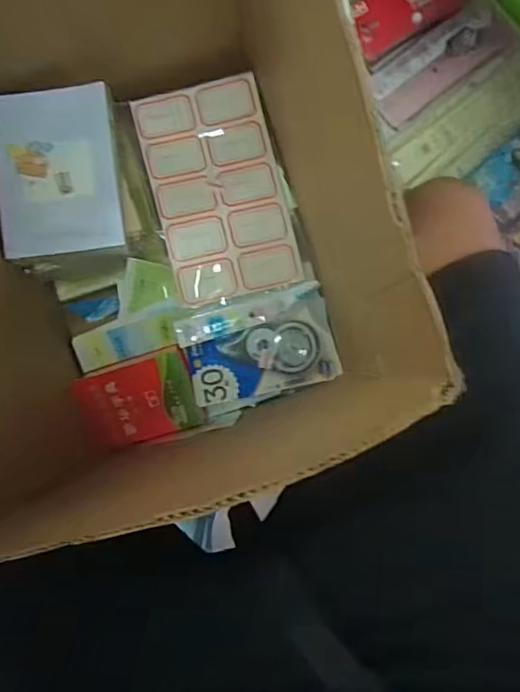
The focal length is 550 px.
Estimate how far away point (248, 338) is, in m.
0.672
